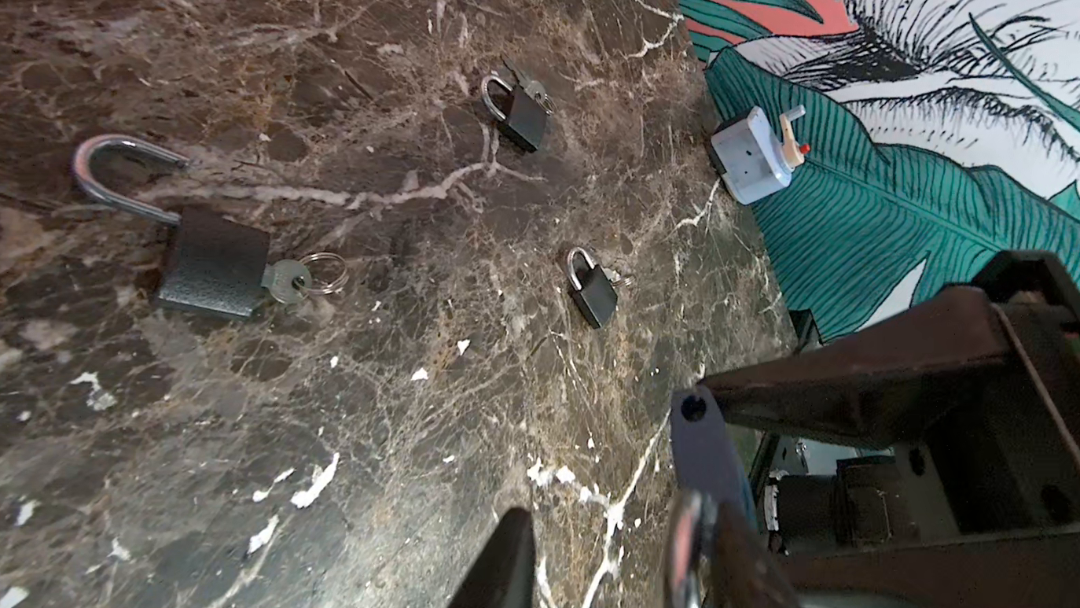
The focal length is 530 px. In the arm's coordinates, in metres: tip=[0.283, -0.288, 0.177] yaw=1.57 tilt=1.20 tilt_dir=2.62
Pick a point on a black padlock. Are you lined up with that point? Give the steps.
Black padlock: pixel (518, 112)
Going straight down, the gripper lands at: (611, 534)
Offset right in the picture ≈ 0.089 m (measured parallel to the ground, though from here the point appears left of the landing spot)
Offset up in the picture ≈ 0.217 m
Picture right, in the arm's axes = (cos(yaw), sin(yaw)) = (cos(1.57), sin(1.57)) = (0.001, 1.000)
Picture up, in the arm's axes = (-sin(yaw), cos(yaw)) = (-1.000, 0.001)
Move = offset right * picture right + offset up * picture up = 0.089 * (0.001, 1.000) + 0.217 * (-1.000, 0.001) = (-0.217, 0.089) m
New position = tip + move = (0.283, -0.288) + (-0.217, 0.089) = (0.066, -0.199) m
Length of the move = sqrt((-0.217)^2 + 0.089^2) = 0.235 m
Lined up (within 0.02 m)? 0.235 >= 0.02, so no
